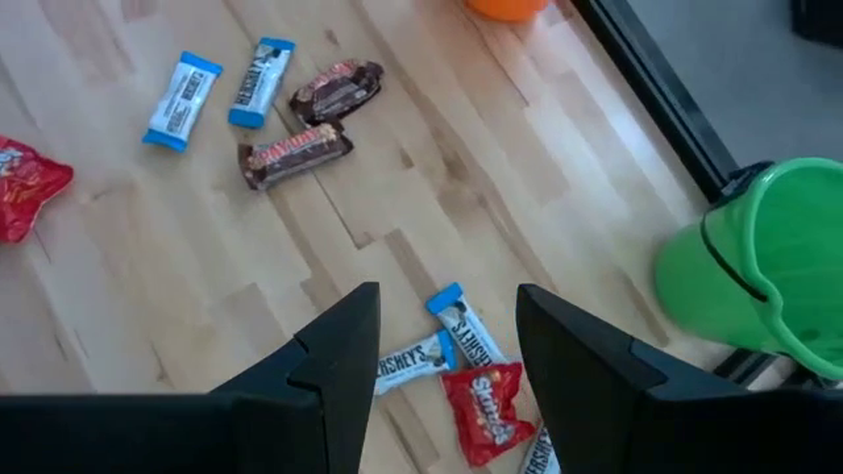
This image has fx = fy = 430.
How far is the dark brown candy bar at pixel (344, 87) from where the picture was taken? Roughly 39.1 centimeters from the viewpoint.
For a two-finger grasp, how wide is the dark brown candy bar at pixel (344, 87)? Around 4.3 centimeters, I'd say.
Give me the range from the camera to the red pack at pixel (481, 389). It's about 35.5 centimeters away.
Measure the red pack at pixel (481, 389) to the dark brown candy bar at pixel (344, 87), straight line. approx 29.1 centimeters
